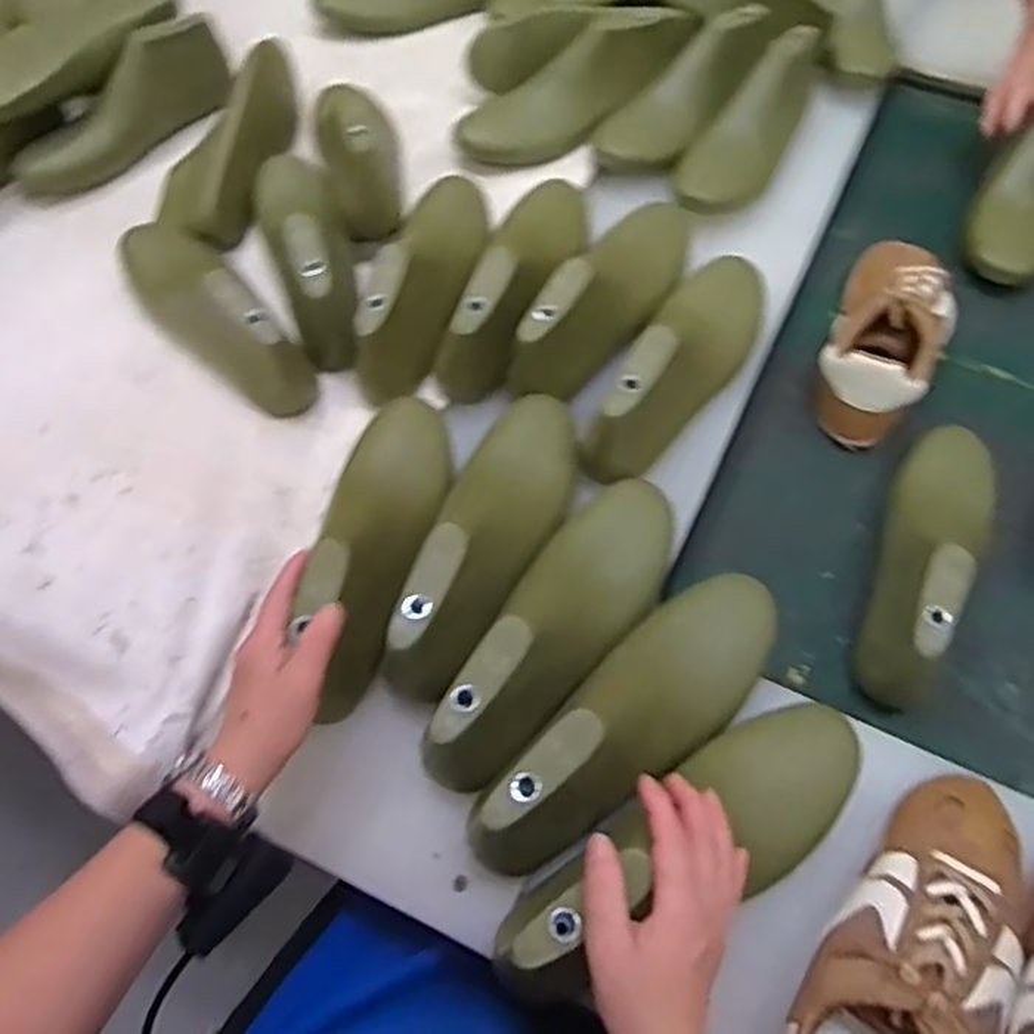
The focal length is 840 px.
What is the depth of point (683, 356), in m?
0.654
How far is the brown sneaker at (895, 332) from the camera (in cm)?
77.8
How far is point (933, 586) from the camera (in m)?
0.618
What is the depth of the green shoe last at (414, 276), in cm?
74.3
